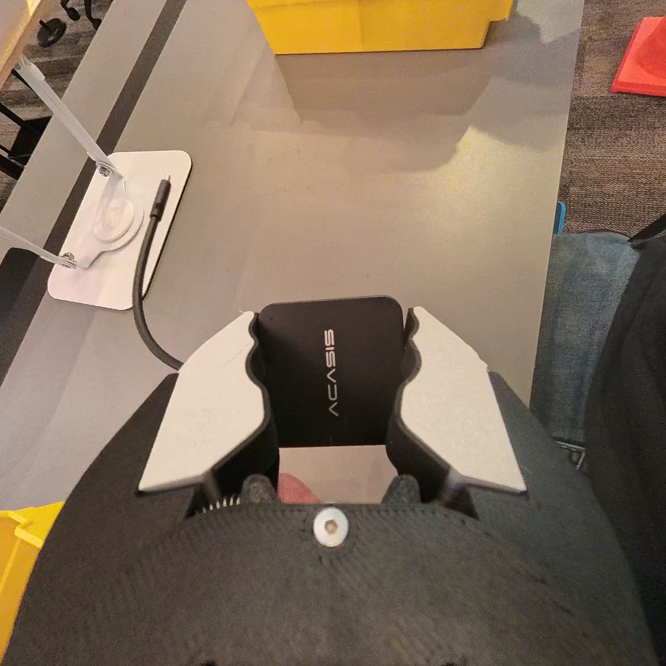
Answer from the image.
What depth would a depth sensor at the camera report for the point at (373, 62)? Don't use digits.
Three hundred thirty-six millimetres
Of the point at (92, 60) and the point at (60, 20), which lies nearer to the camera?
The point at (92, 60)
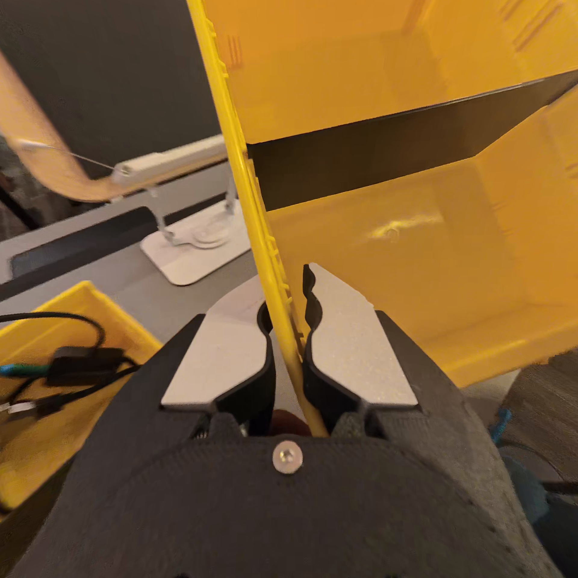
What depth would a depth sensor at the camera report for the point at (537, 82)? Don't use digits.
One hundred thirty millimetres
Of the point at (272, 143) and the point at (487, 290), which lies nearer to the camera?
The point at (272, 143)
